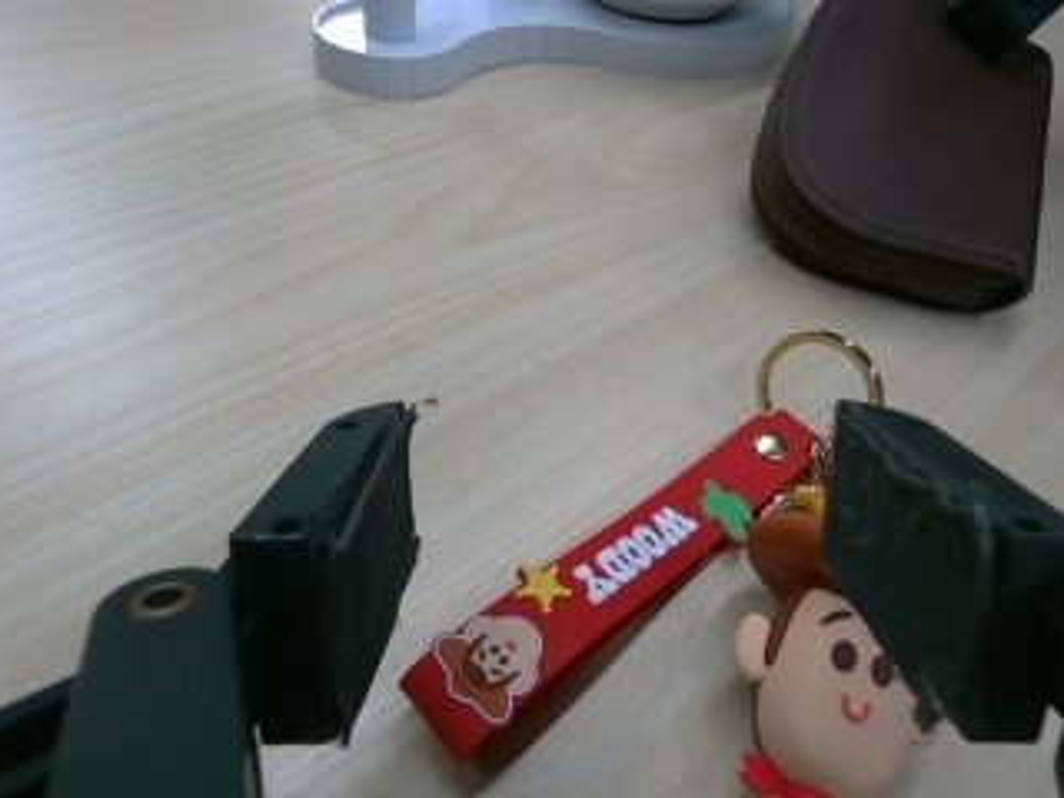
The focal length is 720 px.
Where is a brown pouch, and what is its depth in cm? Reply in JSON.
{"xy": [902, 141], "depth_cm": 22.3}
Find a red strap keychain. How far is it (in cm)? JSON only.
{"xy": [490, 666], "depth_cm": 11.7}
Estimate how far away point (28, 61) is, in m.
0.253
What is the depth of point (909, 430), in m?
0.087
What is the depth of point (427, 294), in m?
0.197
